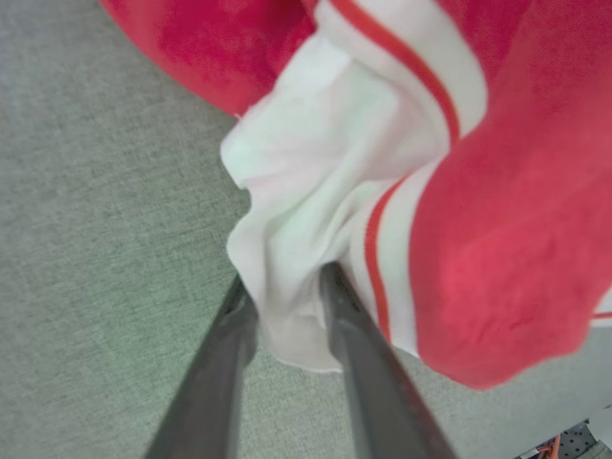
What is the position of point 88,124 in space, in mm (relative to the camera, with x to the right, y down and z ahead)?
(-67, -33, 92)

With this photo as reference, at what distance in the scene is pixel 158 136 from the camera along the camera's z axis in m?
0.096

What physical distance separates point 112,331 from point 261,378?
5.7cm

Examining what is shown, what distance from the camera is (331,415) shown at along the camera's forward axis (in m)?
0.135

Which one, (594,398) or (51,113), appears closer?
(51,113)

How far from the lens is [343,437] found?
0.461 feet

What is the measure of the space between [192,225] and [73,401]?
0.080 meters

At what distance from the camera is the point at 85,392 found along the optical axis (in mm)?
109

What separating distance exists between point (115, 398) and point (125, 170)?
0.084 metres

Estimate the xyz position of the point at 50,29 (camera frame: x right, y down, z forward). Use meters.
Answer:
(-0.077, -0.060, 0.085)

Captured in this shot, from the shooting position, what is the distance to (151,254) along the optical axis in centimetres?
10.3

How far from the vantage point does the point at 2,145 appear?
89 mm

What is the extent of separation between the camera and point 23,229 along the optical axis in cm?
9.4

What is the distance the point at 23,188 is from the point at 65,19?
54mm

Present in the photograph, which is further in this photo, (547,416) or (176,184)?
(547,416)

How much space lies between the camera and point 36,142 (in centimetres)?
9.0
